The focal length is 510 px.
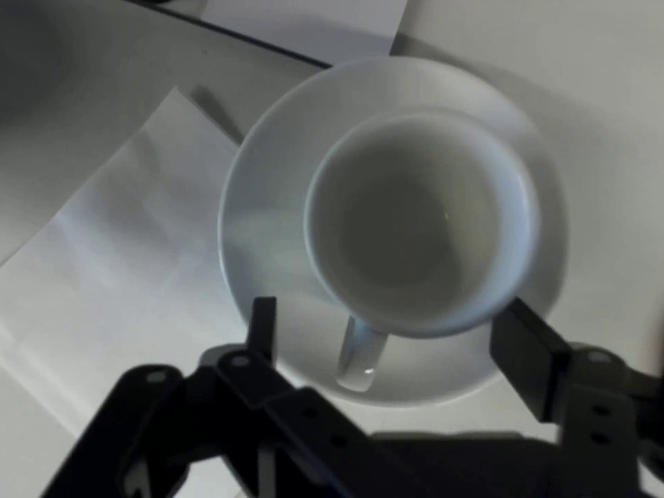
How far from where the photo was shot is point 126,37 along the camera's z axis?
17.7 cm

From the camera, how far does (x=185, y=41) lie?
17.8 cm

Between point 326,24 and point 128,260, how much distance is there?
109 millimetres

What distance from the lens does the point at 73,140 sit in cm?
17.5

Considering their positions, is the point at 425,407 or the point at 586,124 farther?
the point at 586,124

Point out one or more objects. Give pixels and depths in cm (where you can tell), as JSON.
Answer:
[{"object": "napkin", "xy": [127, 277], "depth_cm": 17.7}, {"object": "white plate", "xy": [265, 243], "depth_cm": 16.8}, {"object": "small mug", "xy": [404, 214]}]

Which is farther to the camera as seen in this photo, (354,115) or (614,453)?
(354,115)

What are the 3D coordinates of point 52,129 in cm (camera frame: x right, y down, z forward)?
(-10.0, -4.3, 17.5)

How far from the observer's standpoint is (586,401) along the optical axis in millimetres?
100

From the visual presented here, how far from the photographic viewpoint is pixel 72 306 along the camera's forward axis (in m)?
0.175

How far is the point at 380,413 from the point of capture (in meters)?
0.186

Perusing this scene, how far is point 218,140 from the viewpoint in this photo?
179 mm

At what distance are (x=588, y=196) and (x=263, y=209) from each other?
0.392 ft

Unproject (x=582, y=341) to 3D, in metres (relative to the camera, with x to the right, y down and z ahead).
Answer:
(0.092, 0.034, 0.195)

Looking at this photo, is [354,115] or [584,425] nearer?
[584,425]

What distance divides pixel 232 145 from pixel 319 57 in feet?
0.143

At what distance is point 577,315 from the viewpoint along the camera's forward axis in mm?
193

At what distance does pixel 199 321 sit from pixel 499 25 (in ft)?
0.498
